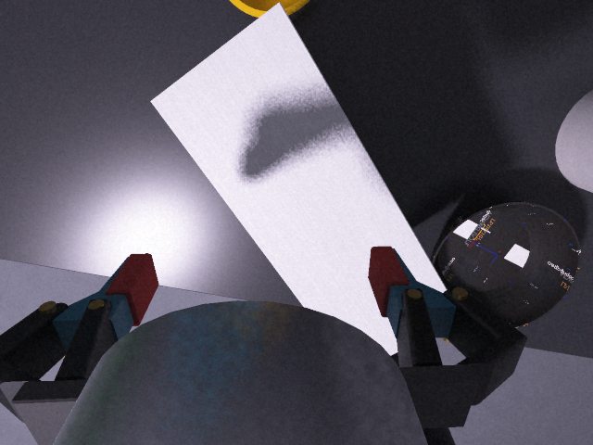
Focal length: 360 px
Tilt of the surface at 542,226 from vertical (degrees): 31
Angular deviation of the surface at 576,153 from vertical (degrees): 0
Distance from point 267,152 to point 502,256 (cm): 28
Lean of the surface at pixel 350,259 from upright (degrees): 90
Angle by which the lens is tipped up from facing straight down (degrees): 21
